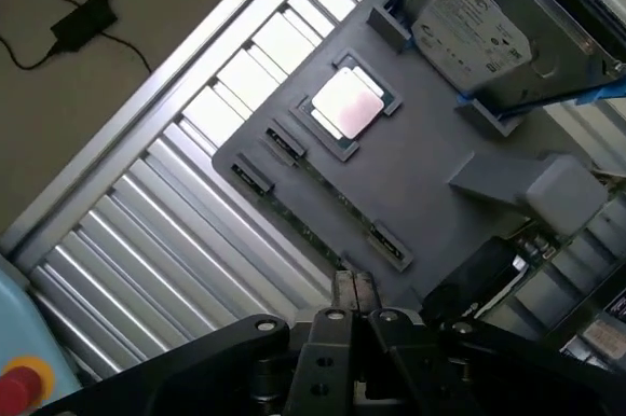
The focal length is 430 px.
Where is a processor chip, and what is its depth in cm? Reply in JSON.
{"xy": [348, 101], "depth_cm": 30.9}
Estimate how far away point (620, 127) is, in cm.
32.8
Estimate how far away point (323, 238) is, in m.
0.33
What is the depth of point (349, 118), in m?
0.31
